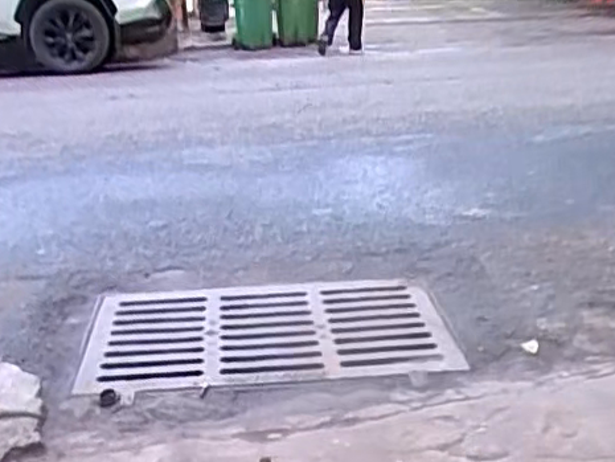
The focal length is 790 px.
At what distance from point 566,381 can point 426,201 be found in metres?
1.137

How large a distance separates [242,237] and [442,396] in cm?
98.1

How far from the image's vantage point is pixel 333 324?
1.632 m

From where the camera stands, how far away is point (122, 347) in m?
1.626

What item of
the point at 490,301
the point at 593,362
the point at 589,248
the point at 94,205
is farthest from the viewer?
the point at 94,205

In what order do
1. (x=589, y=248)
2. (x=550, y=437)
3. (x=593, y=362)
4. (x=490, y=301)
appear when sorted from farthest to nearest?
(x=589, y=248) → (x=490, y=301) → (x=593, y=362) → (x=550, y=437)

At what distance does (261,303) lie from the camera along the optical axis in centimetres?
177.5

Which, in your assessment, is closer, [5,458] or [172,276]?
[5,458]

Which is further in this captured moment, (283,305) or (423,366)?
(283,305)

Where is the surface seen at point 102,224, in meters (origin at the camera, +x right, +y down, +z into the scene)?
(-0.619, -0.020, 2.376)

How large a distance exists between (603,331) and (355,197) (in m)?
1.196

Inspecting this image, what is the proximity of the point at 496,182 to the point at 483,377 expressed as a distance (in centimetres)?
134.8

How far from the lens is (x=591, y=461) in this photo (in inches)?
39.70

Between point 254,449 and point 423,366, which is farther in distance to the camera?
point 423,366

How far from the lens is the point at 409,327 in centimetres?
163.3

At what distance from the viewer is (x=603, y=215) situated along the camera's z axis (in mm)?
2197

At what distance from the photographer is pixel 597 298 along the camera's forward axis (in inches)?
65.39

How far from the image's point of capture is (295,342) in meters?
1.595

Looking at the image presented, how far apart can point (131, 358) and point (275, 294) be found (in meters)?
0.379

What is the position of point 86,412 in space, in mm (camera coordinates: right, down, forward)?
(-382, 313, 1349)

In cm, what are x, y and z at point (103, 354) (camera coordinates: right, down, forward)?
(-41.1, 24.8, 158.0)

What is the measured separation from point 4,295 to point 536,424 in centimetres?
125.8

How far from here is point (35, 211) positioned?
2.664 metres
